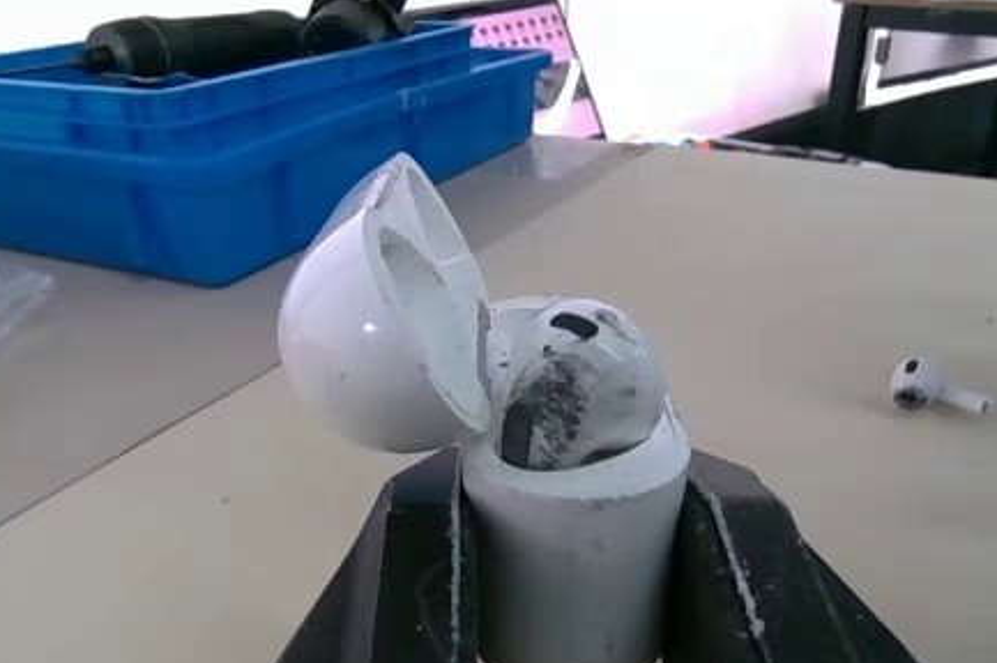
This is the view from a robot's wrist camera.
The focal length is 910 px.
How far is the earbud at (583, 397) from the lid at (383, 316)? 0.018 metres
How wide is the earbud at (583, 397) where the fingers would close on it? 0.014 metres
